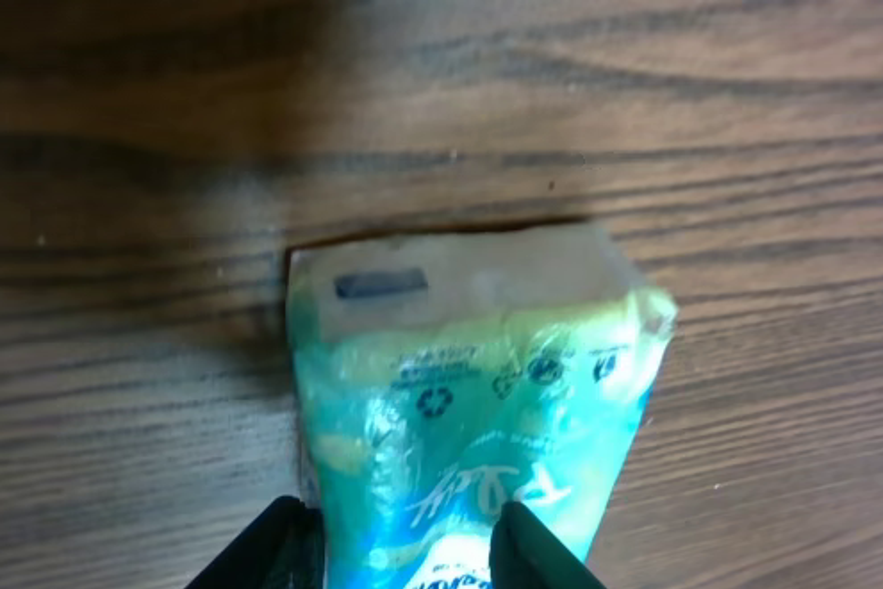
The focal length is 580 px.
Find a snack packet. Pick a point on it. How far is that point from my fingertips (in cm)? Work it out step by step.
Where the fingertips would meet: pixel (396, 527), depth ≈ 9.5 cm
Snack packet: pixel (480, 340), depth ≈ 7.5 cm
Forward = object depth - fingertip depth = 7.5 - 9.5 = -2.0 cm
Right of the fingertips ≈ 1.1 cm
Down from the fingertips ≈ -3.1 cm
Straight-line distance = √(forward² + right² + down²) = √((-2.0)² + 1.1² + (-3.1)²) = 3.8 cm
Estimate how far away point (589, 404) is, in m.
0.085
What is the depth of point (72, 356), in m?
0.089
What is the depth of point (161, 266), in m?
0.084
